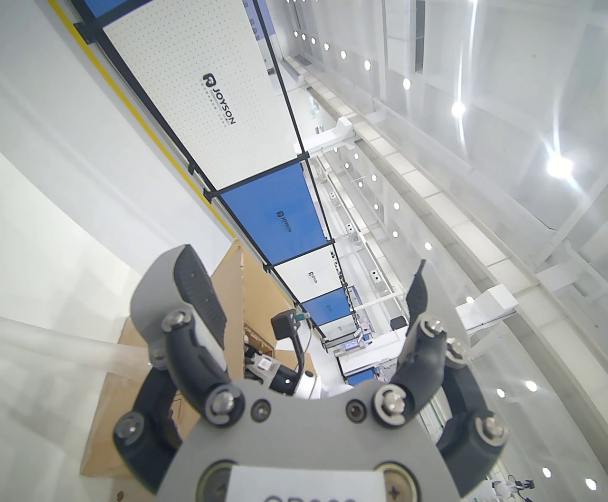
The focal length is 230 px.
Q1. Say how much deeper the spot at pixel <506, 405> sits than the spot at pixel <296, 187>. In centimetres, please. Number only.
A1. 322

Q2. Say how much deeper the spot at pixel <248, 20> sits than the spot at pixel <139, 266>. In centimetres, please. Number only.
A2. 32

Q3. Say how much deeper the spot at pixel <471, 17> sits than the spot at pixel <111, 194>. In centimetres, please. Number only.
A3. 273

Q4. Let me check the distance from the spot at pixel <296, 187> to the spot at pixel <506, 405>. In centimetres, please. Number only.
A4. 828

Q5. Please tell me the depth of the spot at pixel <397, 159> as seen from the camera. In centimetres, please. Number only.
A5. 755

